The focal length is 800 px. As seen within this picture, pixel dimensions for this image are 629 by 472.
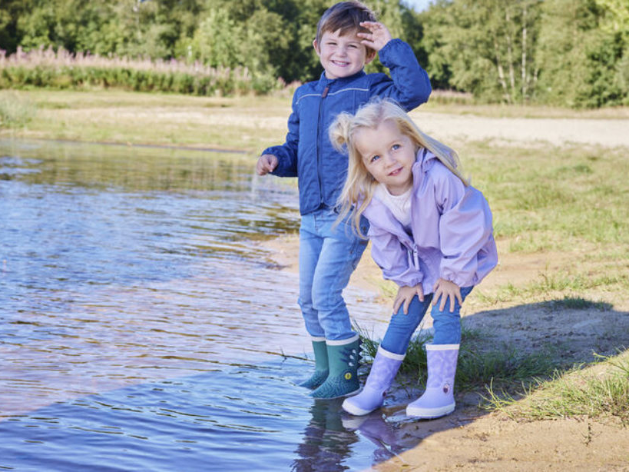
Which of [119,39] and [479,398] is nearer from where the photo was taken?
[479,398]

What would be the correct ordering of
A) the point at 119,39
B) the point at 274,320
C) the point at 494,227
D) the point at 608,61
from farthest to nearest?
1. the point at 119,39
2. the point at 608,61
3. the point at 494,227
4. the point at 274,320

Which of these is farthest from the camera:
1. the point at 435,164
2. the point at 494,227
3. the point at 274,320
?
the point at 494,227

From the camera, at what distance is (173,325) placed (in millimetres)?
4750

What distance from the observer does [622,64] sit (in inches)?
1660

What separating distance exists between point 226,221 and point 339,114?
5702mm

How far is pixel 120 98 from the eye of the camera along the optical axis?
94.3ft

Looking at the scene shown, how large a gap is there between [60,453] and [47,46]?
179 ft

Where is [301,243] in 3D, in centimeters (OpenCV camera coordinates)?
(-6, 4, 396)

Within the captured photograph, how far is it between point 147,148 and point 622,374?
1638 centimetres

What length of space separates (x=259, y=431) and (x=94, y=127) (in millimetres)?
18884

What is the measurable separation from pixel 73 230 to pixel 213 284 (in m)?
2.49

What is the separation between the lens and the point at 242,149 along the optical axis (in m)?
18.9

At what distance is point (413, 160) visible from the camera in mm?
3424

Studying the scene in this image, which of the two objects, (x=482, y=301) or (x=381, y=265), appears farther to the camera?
(x=482, y=301)

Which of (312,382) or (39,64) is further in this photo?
(39,64)

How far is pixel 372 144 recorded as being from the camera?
341 cm

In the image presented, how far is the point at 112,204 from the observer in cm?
962

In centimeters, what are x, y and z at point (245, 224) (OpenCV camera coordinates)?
(-78, -13, 910)

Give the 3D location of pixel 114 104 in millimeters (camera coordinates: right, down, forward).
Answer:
(-6666, -4397, 26847)

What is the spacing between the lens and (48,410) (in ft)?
10.9

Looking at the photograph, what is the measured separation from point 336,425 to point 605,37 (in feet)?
142

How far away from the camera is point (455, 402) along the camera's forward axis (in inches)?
138
